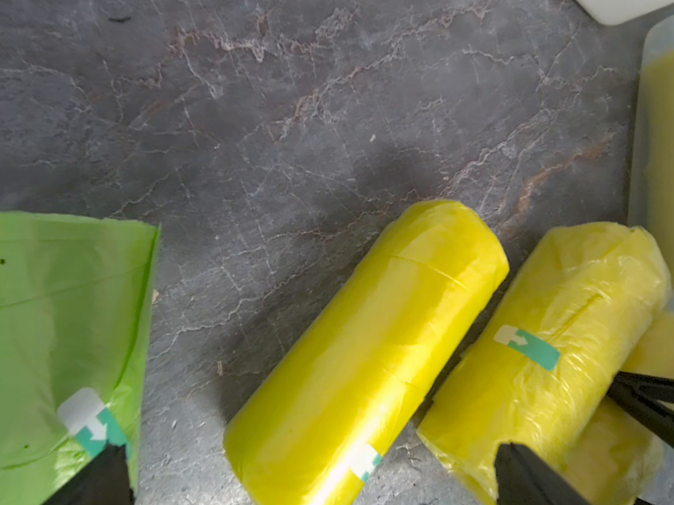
Question: To push the green roll at (62, 314) toward the yellow roll at (308, 439), should I put my hand on the left or right side of the green roll at (62, 314), as seen from the camera?
Answer: left

Question: If a vertical line swept across the image from right to left, which would it hit last: the green roll at (62, 314) or the yellow roll at (308, 439)?
Answer: the green roll

